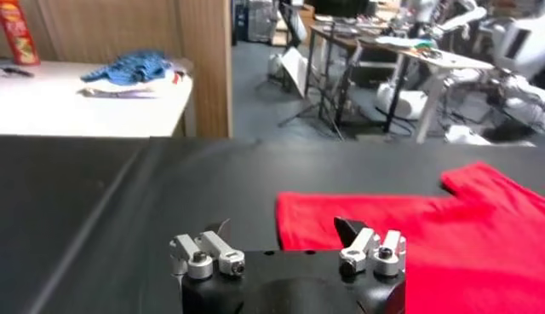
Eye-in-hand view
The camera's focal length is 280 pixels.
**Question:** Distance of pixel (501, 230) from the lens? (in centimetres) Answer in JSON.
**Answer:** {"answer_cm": 40.7}

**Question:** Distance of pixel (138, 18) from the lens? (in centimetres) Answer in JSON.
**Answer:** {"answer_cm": 114.5}

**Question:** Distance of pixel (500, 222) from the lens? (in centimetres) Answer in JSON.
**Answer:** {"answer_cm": 42.2}

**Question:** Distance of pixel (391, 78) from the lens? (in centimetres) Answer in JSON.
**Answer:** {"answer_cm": 373.4}

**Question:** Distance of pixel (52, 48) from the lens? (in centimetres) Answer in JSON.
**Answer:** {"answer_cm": 108.9}

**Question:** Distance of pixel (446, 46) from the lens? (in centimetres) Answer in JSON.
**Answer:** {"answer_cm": 252.3}

